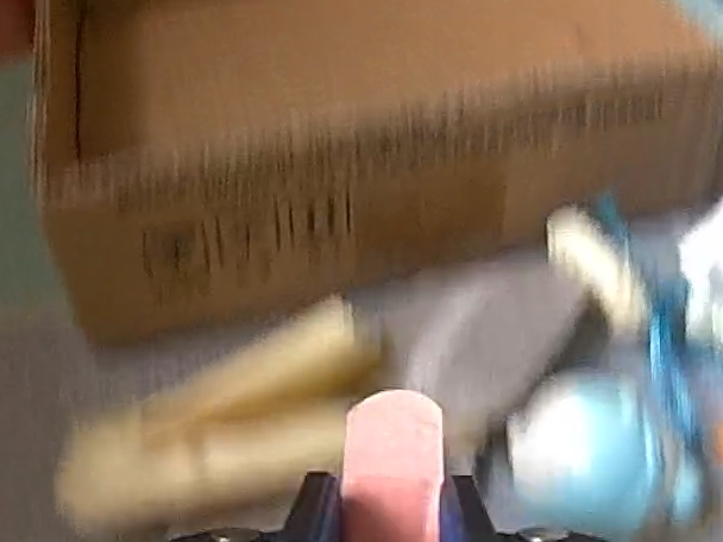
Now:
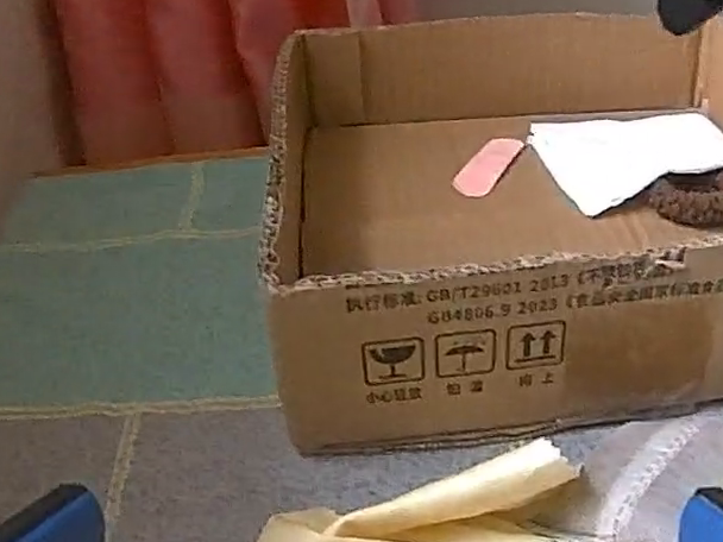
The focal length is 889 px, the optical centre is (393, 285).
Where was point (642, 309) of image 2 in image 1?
[427, 171]
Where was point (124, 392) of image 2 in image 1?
out of view
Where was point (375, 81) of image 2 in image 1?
out of view
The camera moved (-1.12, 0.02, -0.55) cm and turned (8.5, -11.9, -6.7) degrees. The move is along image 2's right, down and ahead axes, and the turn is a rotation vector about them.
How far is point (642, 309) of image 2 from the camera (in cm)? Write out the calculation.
In image 1: (427, 171)
Lens distortion: too large to triangulate
Estimated depth ≈ 29.1 cm
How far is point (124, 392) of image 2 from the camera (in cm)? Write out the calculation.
In image 1: out of view, so can't triangulate
Estimated depth ≈ 35.0 cm
